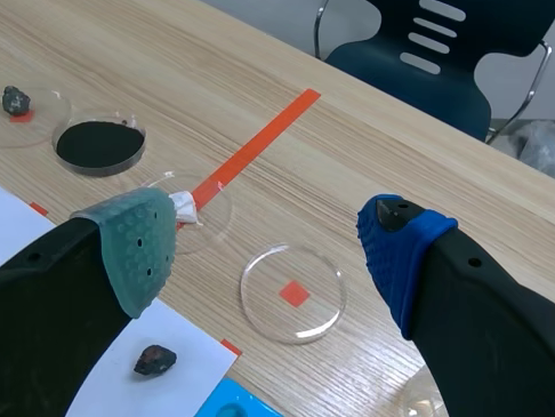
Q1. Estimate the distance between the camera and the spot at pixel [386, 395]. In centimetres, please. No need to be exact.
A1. 35 centimetres

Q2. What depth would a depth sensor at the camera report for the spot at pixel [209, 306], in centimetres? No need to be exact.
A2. 38 centimetres

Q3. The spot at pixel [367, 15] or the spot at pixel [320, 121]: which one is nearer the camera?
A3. The spot at pixel [320, 121]

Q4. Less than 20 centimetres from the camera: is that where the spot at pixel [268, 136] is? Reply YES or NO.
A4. NO

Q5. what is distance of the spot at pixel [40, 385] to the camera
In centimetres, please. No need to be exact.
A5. 9 centimetres

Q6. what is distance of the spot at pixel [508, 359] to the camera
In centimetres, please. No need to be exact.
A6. 8 centimetres

